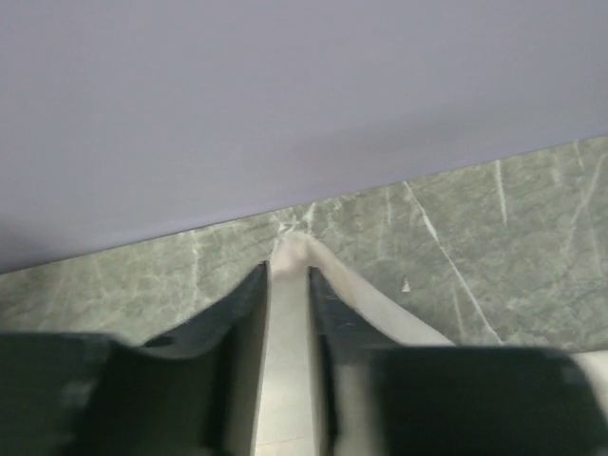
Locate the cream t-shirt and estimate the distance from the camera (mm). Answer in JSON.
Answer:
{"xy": [285, 361], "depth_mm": 280}

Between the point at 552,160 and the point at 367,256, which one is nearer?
the point at 367,256

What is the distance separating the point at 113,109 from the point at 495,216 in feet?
0.993

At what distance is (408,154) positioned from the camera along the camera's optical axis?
0.305m

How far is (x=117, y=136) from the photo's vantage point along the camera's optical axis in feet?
0.704

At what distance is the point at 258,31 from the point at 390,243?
19.9 cm

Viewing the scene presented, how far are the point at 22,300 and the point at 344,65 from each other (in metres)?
0.305

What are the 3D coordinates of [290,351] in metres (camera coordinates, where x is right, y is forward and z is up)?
(-0.009, 0.283, -0.092)

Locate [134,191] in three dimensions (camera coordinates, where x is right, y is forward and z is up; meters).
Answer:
(-0.121, 0.266, 0.028)

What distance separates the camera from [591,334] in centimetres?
28.7

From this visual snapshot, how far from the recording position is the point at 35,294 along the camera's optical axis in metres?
0.299

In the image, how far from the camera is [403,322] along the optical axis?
0.290m

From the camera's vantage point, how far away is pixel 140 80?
18.5cm

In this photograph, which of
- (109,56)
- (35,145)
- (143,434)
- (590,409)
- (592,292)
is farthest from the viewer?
(592,292)

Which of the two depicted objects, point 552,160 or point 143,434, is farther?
point 552,160

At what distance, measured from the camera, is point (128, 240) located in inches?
12.45

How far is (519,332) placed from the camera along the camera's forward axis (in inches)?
11.31

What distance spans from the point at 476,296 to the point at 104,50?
297 millimetres
